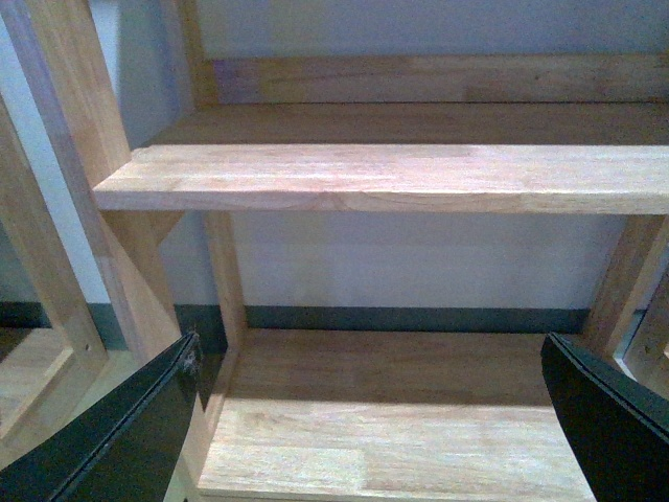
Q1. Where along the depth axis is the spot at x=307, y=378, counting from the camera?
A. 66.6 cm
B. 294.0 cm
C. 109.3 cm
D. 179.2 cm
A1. A

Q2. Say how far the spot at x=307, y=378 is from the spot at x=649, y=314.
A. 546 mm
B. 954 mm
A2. A

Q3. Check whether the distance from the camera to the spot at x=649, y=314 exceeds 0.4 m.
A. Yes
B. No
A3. A

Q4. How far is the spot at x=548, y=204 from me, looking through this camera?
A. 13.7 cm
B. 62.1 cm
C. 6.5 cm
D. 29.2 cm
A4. D

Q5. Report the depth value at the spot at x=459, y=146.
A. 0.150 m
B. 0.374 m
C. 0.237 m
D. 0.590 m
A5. B

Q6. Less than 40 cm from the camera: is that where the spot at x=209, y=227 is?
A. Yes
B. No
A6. B

